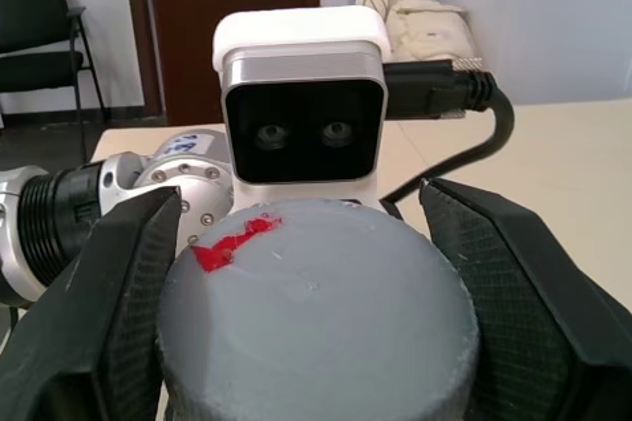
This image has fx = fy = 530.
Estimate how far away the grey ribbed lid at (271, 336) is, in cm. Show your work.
Actual size: about 4.4 cm
Edges: (159, 336), (477, 336)
Size in pixels = 477 - 159 = 318 px
Depth = focal length * actual size / size in pixels = 530 * 4.4 / 318 = 7.3 cm
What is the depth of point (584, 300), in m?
0.061
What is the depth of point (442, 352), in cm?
6.9
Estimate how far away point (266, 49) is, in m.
0.136
